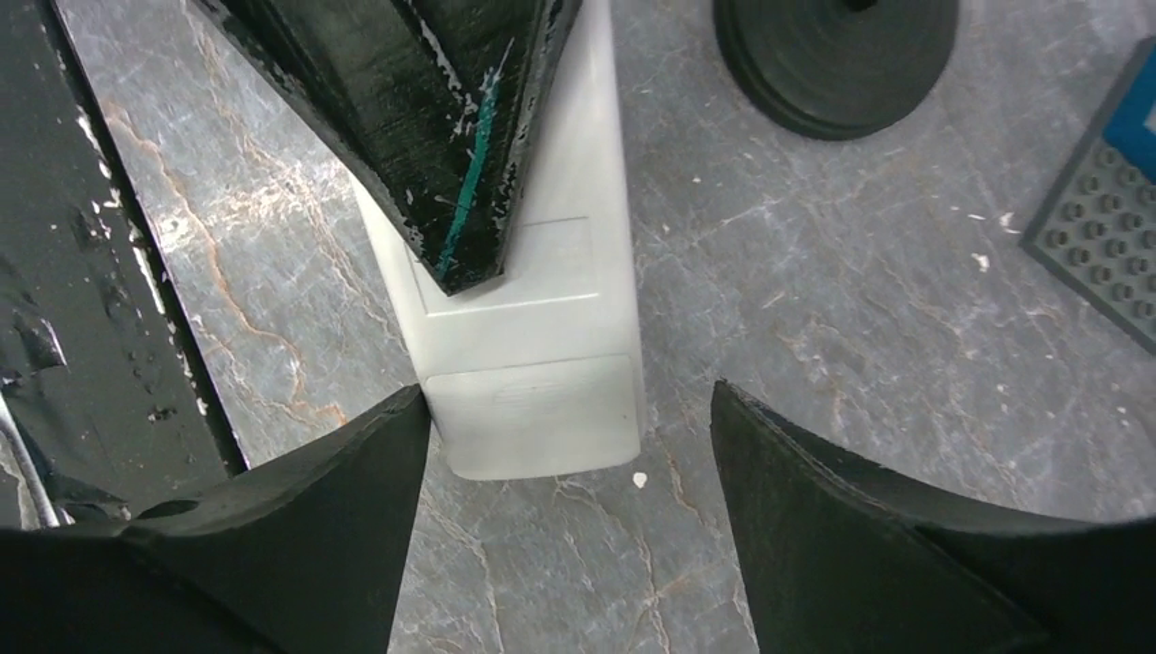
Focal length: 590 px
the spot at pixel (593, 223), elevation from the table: 5.3 inches
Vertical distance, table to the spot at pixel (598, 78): 5.8 inches
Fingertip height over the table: 4.1 inches
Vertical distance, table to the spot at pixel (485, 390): 4.4 inches
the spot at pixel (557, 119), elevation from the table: 5.7 inches
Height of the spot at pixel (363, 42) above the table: 6.1 inches
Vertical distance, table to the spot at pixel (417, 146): 5.7 inches
